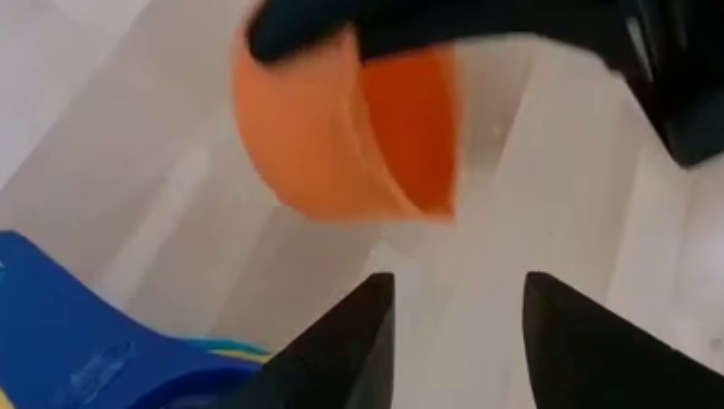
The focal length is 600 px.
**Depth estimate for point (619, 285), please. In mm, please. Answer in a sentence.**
Relative to the camera, point (619, 285) sits at a depth of 342mm.

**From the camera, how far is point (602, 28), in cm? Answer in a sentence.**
From the viewpoint of this photo, point (602, 28) is 12.7cm away.

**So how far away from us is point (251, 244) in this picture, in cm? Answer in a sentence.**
From where the picture was taken, point (251, 244) is about 26.1cm away.

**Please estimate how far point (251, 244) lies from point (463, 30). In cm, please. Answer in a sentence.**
Going straight from point (251, 244) to point (463, 30) covers 15.8cm.

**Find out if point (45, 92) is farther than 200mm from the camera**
yes

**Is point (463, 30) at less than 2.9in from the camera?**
no

